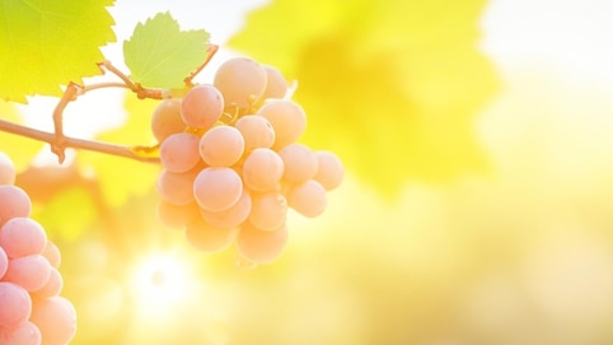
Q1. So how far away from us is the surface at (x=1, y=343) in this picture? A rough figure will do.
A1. The z-distance from the camera to the surface at (x=1, y=343) is 41cm.

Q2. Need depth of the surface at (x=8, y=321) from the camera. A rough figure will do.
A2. Measured from the camera, the surface at (x=8, y=321) is 40cm away.

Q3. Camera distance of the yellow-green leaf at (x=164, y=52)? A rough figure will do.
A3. The yellow-green leaf at (x=164, y=52) sits 42cm from the camera.

